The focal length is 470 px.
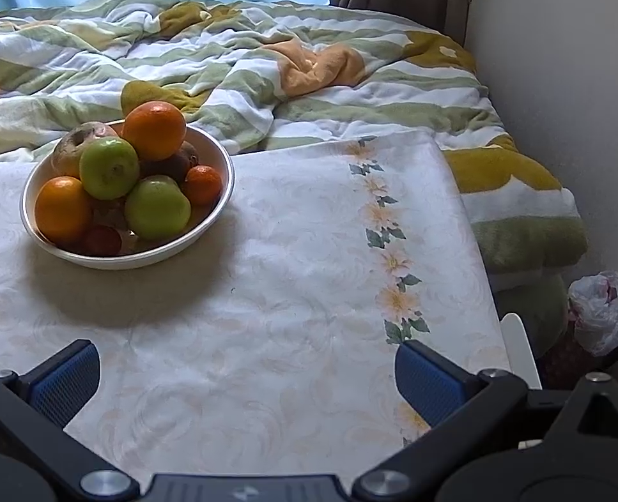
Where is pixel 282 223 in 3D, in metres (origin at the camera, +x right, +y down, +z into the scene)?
(-0.024, -0.024, 0.427)

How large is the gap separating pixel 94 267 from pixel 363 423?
0.763ft

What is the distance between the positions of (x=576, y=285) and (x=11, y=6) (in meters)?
1.877

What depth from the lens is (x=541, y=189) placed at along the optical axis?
62.7 cm

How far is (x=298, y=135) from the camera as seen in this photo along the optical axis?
2.762 ft

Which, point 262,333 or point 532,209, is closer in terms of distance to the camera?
point 262,333

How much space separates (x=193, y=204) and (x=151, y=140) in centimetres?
6.8

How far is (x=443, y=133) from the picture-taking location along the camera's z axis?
2.860ft

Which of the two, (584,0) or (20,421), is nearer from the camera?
(20,421)

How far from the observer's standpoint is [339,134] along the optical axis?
86.5 centimetres

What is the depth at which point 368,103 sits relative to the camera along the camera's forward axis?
92.3 centimetres

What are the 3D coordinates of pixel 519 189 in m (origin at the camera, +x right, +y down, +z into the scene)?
(0.300, -0.083, 0.627)

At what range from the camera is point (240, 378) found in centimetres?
32.3

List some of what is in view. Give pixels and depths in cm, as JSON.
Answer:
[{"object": "bowl", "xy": [135, 258], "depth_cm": 33.8}, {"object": "orange", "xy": [156, 131], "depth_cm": 36.7}, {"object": "plastic bag", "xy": [602, 310], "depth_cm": 72.4}]

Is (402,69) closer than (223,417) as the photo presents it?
No

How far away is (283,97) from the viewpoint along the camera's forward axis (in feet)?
2.950

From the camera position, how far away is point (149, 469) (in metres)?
0.269

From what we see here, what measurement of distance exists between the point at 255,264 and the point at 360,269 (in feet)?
0.288
